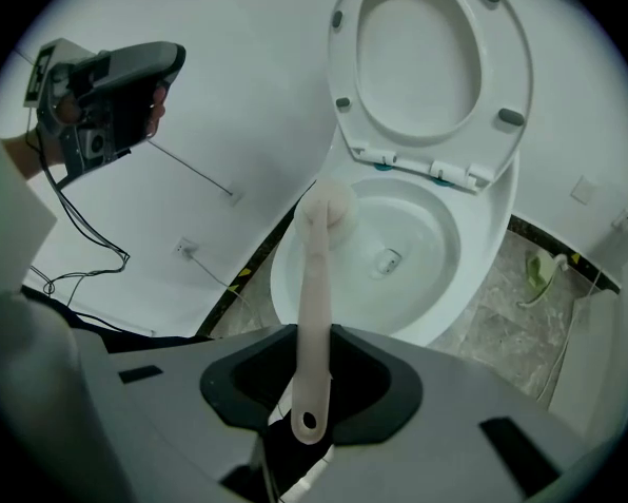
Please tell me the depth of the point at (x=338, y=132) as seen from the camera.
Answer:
Around 35 centimeters
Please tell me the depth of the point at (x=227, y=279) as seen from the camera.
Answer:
Around 84 centimeters
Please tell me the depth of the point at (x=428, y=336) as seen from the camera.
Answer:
Around 17 centimeters
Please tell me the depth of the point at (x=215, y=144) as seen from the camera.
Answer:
Around 53 centimeters
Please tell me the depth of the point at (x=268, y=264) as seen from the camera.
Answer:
Around 93 centimeters
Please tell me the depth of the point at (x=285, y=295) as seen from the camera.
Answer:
Around 29 centimeters
